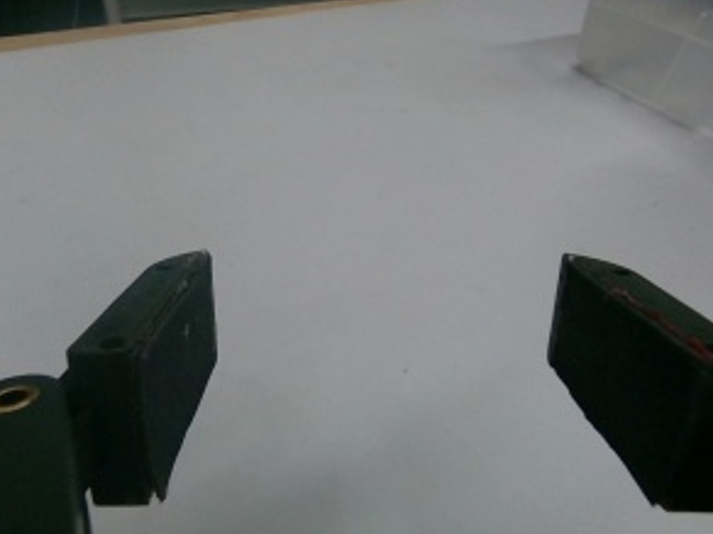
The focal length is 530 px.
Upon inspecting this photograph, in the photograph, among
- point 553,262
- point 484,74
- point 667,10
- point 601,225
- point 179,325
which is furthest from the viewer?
point 484,74

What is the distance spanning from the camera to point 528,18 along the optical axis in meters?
0.504

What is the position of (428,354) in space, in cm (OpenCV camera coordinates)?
(2.6, 3.2, 19.6)

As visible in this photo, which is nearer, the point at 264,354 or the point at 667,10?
the point at 264,354

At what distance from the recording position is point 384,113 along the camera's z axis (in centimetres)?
33.1

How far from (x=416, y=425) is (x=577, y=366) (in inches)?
3.49

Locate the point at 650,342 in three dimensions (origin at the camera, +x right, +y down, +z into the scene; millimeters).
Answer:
(42, 11, 77)

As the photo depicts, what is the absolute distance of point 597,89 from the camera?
395 mm

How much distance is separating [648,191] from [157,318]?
0.294 meters

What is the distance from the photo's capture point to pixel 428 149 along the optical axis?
0.994ft

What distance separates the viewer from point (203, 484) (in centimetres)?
15.2

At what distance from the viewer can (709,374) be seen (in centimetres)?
6.9

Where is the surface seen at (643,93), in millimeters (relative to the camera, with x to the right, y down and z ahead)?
(198, -120, 372)

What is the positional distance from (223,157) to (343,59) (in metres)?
0.157

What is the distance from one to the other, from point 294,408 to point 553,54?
1.274ft

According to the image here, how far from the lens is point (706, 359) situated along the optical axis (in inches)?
2.71

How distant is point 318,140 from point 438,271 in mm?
115

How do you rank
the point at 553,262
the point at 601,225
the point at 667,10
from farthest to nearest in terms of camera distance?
the point at 667,10 → the point at 601,225 → the point at 553,262

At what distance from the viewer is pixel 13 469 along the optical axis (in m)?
0.052

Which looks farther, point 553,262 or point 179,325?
point 553,262

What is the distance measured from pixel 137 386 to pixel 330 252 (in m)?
0.167

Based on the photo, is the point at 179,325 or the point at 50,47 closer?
the point at 179,325

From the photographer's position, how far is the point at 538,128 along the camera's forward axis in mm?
337
